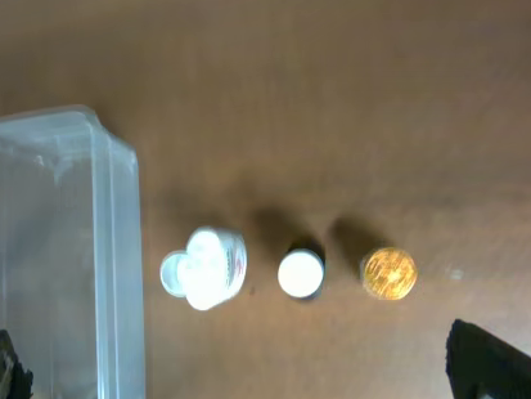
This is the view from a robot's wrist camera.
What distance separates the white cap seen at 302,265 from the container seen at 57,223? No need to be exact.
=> 12 inches.
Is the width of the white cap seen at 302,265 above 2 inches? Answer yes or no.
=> No.
